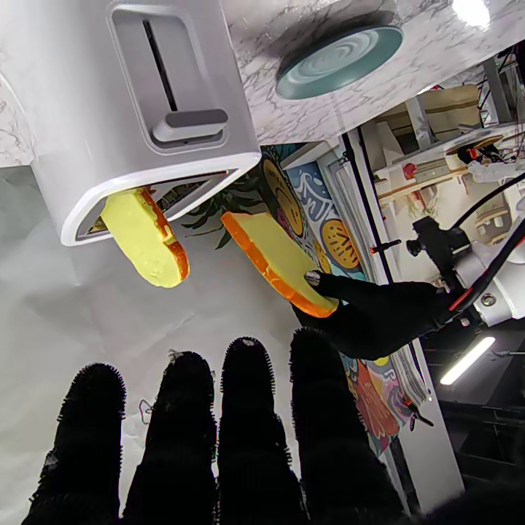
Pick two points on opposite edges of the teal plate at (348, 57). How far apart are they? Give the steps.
Physical size ≈ 17.9 cm
Edges: (276, 89), (402, 35)
Size in the image = √((402 − 276)² + (89 − 35)²) = 137 px
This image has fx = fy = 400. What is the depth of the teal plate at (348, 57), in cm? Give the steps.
Distance from the camera = focal length × physical size ÷ size in the image = 400 × 17.9 ÷ 137 = 52.3 cm
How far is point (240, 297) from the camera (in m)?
1.078
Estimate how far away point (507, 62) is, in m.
3.099
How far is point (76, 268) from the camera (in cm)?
92.8
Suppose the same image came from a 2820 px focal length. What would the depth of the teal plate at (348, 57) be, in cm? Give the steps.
Distance from the camera = focal length × physical size ÷ size in the image = 2820 × 17.9 ÷ 137 = 368.5 cm
